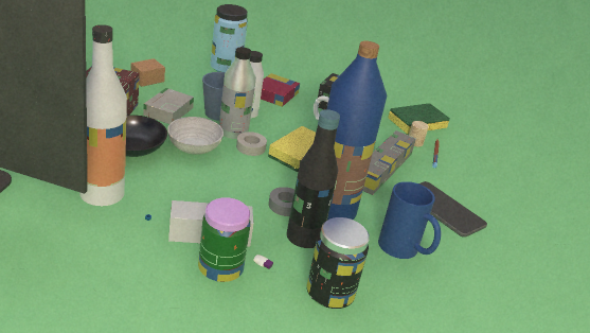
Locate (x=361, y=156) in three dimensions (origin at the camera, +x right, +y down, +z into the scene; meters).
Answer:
(0.106, -0.017, 1.073)

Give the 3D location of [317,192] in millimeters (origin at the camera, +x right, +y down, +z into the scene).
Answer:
(33, 39, 1013)

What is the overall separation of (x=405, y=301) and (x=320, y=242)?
0.581ft

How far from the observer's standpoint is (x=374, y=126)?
1051 mm

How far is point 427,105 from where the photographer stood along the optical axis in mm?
1520

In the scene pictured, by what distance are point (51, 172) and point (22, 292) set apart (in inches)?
6.95

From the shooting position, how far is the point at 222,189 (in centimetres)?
117.0

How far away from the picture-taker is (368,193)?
4.043 ft

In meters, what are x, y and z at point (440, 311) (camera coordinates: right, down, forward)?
(0.212, 0.212, 1.005)

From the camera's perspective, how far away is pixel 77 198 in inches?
42.51

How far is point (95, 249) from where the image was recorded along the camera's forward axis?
0.986 metres

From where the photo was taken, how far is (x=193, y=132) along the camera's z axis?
1294 mm

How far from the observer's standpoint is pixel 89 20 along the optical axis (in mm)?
1710

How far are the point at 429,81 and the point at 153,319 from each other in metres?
1.054

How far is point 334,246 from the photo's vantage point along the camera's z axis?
909 mm

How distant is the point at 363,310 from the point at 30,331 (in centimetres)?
46.6
